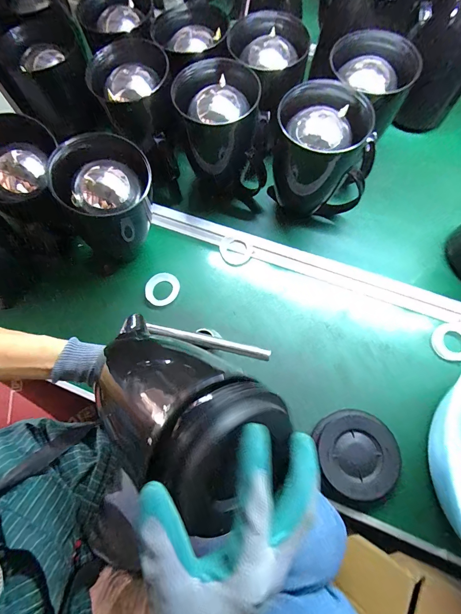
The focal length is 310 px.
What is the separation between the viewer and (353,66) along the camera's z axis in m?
0.504

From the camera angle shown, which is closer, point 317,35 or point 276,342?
point 276,342

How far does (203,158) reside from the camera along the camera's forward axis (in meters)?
0.579

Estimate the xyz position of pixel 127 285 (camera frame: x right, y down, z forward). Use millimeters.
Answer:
(-207, -44, 619)

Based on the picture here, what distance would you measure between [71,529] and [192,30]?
76.2cm

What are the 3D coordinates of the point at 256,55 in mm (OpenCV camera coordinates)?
(42, -408, 511)

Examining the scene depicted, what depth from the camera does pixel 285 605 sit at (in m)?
0.317

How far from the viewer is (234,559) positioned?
19.2 cm

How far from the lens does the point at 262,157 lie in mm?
557

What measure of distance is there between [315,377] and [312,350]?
4.5cm

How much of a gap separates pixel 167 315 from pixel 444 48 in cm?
67.1

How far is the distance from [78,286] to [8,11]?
0.495m

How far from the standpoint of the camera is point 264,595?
7.37 inches

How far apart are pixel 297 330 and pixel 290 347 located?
0.034 meters

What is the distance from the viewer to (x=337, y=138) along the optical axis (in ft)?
1.497

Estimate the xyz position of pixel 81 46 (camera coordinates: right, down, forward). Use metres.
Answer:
(-0.243, -0.424, 0.505)

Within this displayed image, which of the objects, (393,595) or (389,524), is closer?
(393,595)

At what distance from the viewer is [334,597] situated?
33.2 centimetres

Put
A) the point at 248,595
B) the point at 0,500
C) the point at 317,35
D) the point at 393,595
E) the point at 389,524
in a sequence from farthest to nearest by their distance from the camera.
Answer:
1. the point at 317,35
2. the point at 389,524
3. the point at 393,595
4. the point at 0,500
5. the point at 248,595

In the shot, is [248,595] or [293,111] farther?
[293,111]

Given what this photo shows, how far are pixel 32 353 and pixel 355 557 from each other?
1.621ft

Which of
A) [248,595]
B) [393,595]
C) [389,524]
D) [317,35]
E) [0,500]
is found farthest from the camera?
[317,35]

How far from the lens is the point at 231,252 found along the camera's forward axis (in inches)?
22.55
